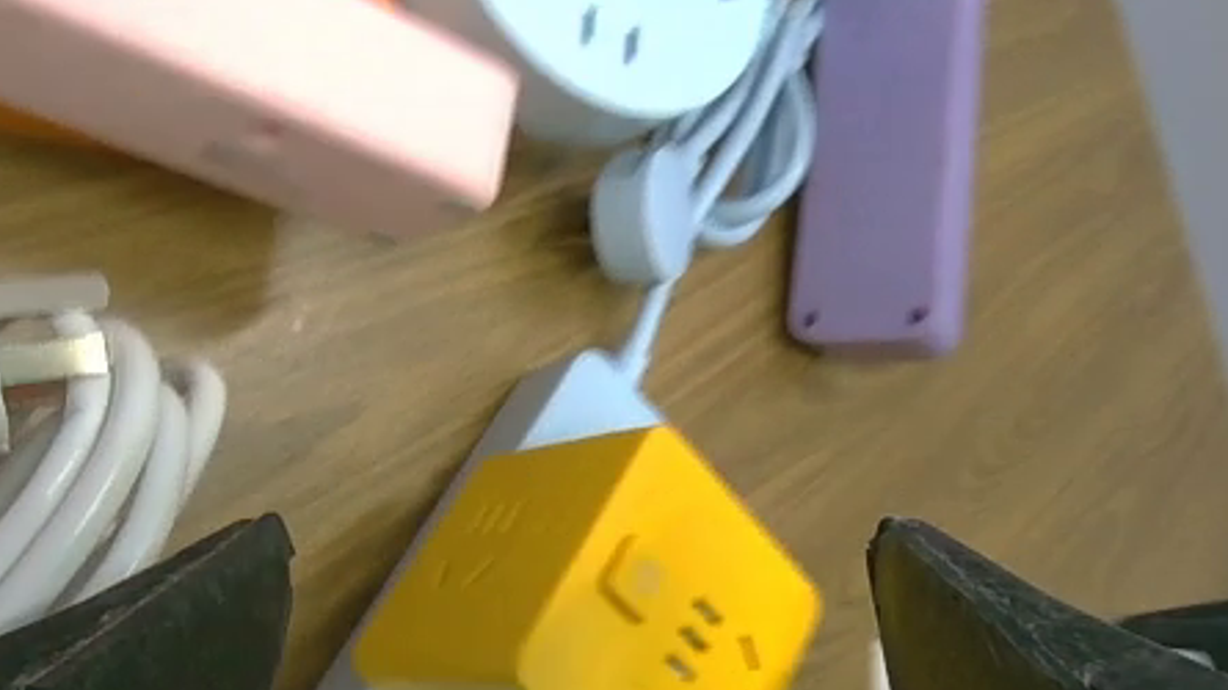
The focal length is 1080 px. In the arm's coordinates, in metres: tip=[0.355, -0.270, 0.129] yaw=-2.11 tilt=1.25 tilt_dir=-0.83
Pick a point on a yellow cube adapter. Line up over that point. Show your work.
Yellow cube adapter: pixel (594, 627)
Going straight down, the gripper lands at: (249, 597)
Gap right in the image ≈ 0.028 m
Gap up in the image ≈ -0.009 m
Image right, in the arm's axes = (cos(yaw), sin(yaw)) = (cos(-2.11), sin(-2.11)) = (-0.513, -0.858)
Image up, in the arm's axes = (-sin(yaw), cos(yaw)) = (0.858, -0.513)
Move = gap right × image right + gap up × image up = 0.028 × (-0.513, -0.858) + (-0.009) × (0.858, -0.513) = (-0.022, -0.019) m
Goal = tip + move = (0.355, -0.270) + (-0.022, -0.019) = (0.333, -0.289) m
Length of the move = √((-0.022)² + (-0.019)²) = 0.029 m
Already lined up (within 0.02 m)? 0.029 ≥ 0.02, so no
